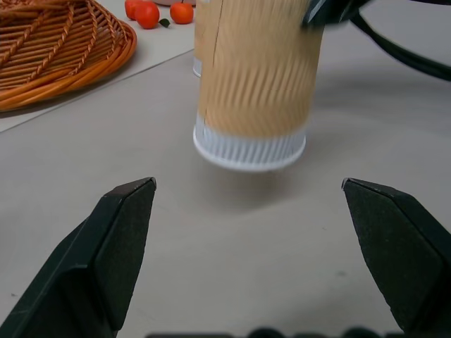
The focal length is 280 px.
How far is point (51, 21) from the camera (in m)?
0.290
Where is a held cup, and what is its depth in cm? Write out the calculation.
Pixel: (254, 92)
Endpoints: (200, 84), (314, 86)
Apparent size = √((314 − 200)² + (86 − 84)²) = 114 px
Physical size ≈ 6.5 cm
Distance from the camera = focal length × physical size / apparent size = 280 × 6.5 / 114 = 16.0 cm
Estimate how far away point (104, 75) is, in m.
0.323
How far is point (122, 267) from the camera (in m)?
0.070
